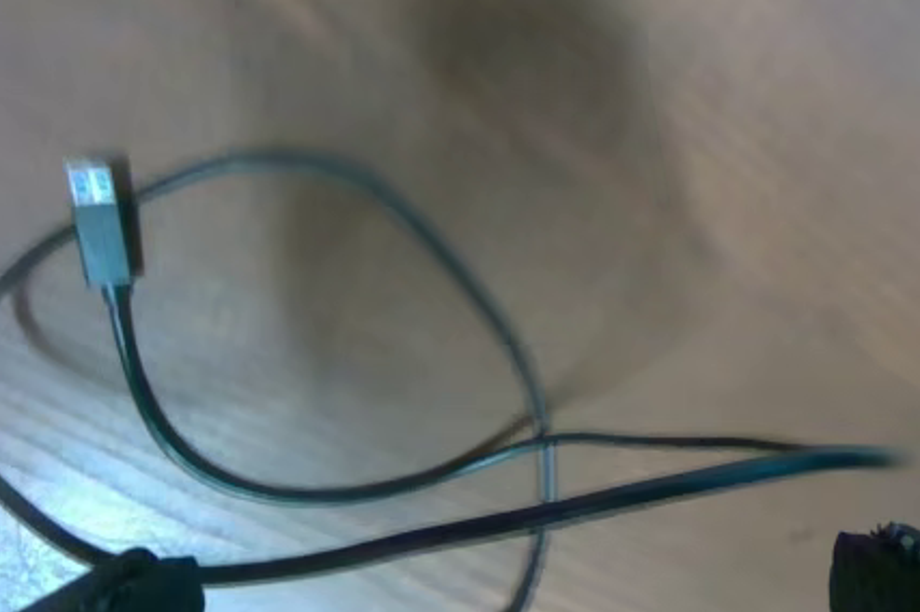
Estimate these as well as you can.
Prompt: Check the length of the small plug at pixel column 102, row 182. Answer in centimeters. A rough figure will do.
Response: 4 cm

